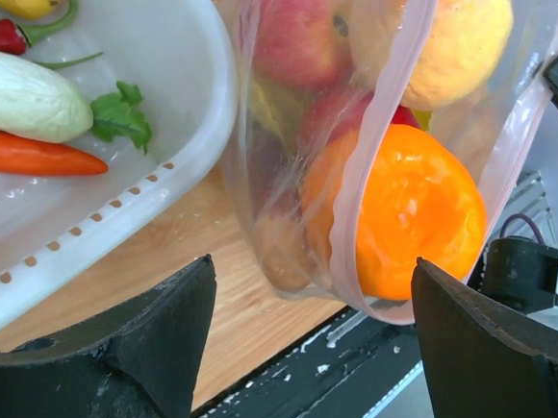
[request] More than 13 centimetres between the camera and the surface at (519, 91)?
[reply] Yes
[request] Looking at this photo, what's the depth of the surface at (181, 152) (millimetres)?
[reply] Around 246 millimetres.
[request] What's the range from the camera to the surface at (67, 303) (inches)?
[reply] 13.4 inches.
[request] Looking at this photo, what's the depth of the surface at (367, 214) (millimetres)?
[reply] Depth: 164 millimetres.
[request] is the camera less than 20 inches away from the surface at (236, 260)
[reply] Yes
